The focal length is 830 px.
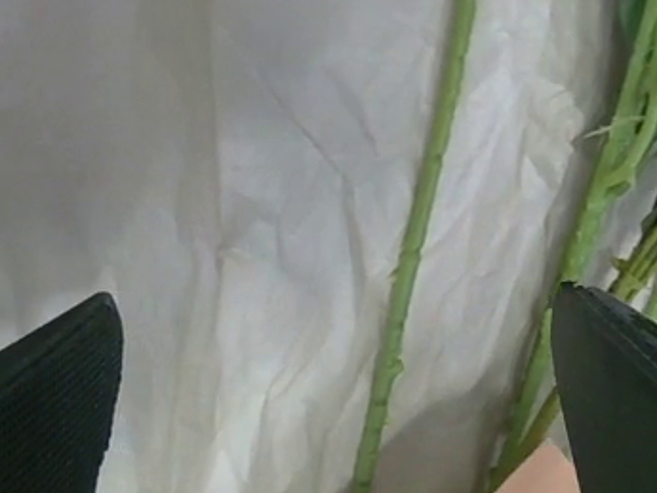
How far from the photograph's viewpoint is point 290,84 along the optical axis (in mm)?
197

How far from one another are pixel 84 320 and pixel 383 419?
13.7 centimetres

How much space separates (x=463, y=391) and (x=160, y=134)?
12.7cm

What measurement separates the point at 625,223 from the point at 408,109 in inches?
3.14

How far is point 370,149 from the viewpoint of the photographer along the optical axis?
212 mm

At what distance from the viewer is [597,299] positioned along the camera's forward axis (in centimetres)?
13.5

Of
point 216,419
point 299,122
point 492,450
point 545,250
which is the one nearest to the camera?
point 299,122

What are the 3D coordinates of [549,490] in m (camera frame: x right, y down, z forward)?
(0.066, 0.072, 0.246)

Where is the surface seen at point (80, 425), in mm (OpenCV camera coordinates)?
(-37, 27, 126)

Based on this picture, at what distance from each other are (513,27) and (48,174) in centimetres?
12.3

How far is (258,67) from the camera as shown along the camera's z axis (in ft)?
0.629

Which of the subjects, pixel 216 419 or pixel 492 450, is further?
pixel 492 450

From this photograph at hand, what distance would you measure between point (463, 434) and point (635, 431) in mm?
158

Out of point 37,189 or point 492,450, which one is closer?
point 37,189

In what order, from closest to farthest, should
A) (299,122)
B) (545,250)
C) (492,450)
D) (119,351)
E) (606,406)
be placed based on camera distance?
(606,406)
(119,351)
(299,122)
(545,250)
(492,450)

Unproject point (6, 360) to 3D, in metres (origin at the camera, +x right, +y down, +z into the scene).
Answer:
(-0.042, 0.015, 0.110)

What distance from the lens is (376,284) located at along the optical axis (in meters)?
0.228

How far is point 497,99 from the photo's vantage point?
0.220 meters

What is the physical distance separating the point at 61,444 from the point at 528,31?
0.158 m

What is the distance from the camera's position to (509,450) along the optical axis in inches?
10.57

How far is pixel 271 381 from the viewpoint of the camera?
0.739ft

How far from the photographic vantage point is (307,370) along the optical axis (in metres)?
0.229

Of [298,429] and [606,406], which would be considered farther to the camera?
[298,429]
